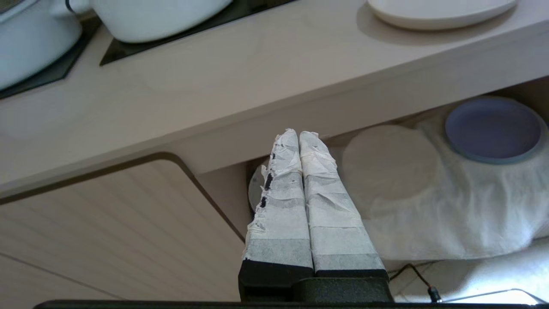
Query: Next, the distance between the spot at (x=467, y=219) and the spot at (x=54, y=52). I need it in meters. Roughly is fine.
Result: 1.07
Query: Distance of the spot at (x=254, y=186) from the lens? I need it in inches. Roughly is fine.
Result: 32
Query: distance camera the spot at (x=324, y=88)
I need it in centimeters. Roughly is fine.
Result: 34
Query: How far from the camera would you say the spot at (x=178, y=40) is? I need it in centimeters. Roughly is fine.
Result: 54
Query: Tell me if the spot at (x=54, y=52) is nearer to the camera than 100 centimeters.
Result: yes
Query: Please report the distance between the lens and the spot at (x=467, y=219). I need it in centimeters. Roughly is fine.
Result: 70
